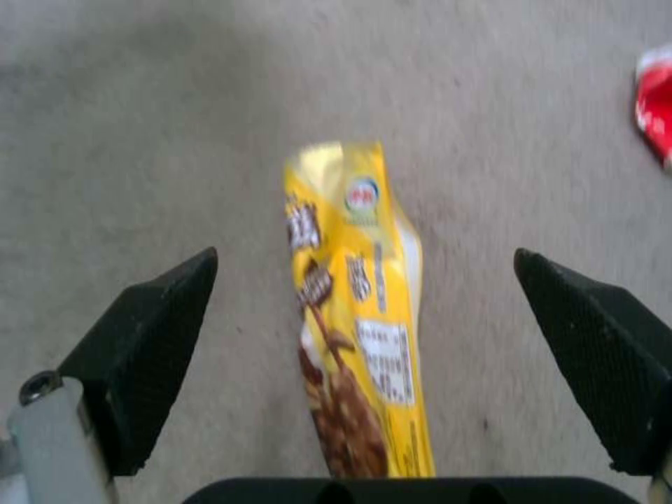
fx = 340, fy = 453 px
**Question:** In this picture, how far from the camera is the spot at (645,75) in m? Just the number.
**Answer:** 0.286

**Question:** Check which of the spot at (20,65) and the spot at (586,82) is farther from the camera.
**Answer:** spot at (586,82)

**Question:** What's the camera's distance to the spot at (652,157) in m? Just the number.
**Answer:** 0.259

